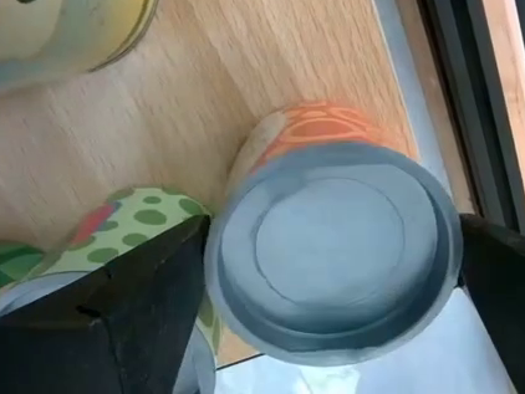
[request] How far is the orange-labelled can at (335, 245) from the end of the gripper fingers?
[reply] 0.3 centimetres in a straight line.
